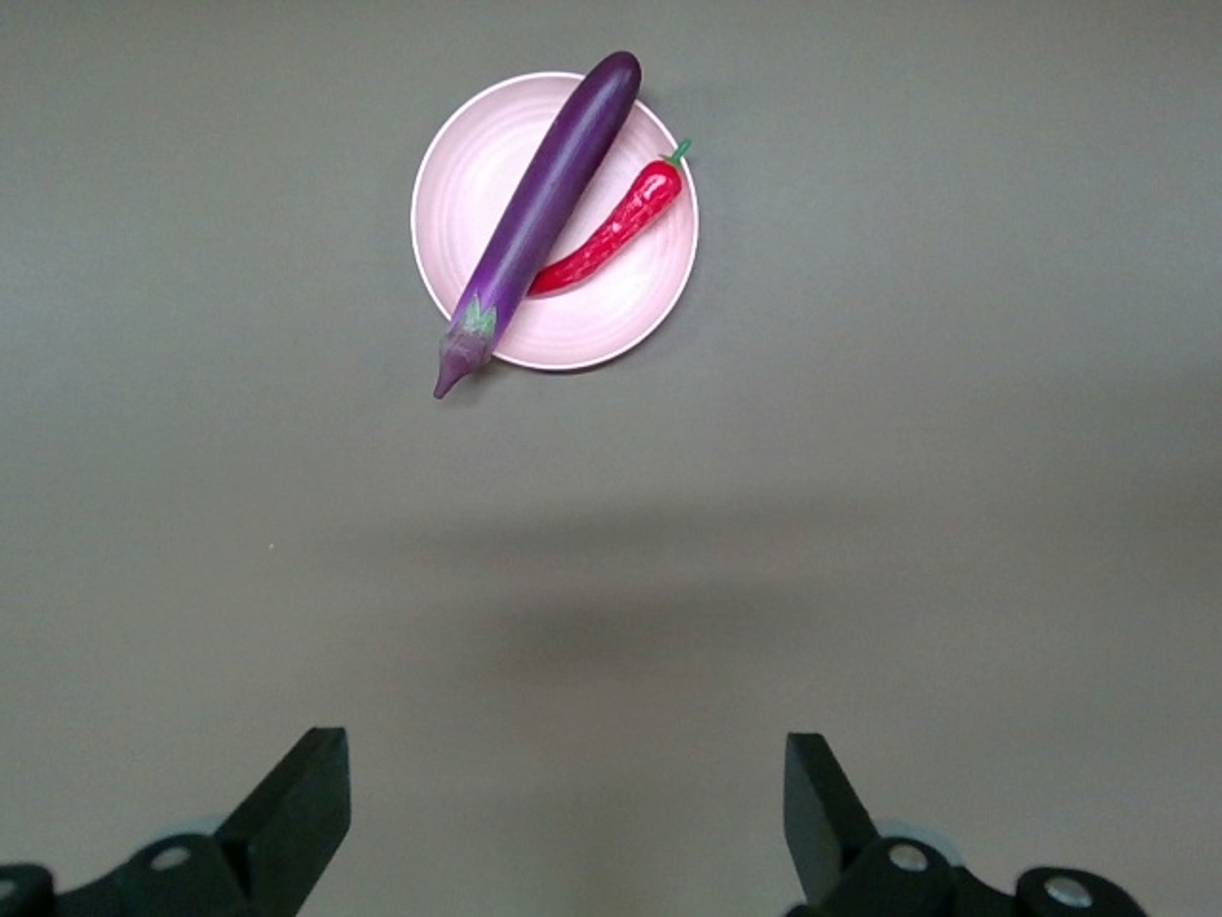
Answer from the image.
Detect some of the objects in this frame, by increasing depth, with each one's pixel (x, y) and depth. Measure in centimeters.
purple eggplant: [548, 191]; 47.5 cm
red chili pepper: [659, 182]; 49.0 cm
pink plate: [470, 170]; 51.5 cm

